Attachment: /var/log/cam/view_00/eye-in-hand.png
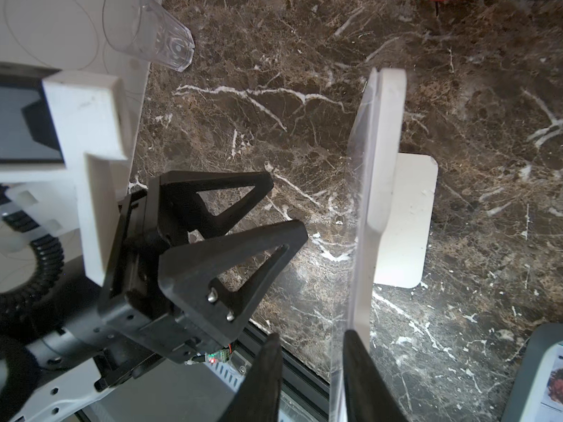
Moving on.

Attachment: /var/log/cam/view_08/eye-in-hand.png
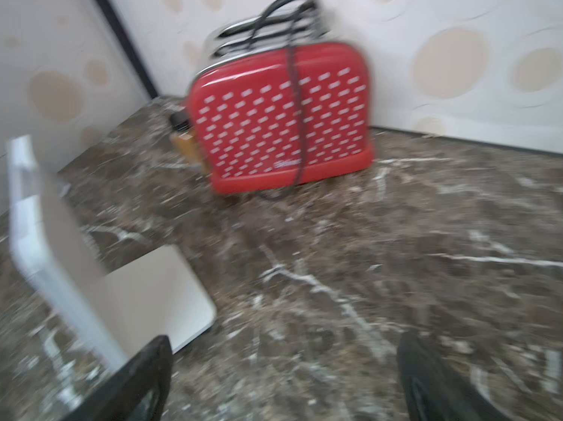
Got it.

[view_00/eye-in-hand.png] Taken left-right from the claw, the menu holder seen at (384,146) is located 27 mm to the right.
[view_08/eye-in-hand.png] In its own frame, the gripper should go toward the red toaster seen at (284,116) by 2 mm to the left and 37 mm up.
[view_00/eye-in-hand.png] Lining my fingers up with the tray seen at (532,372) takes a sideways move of 208 mm to the right.
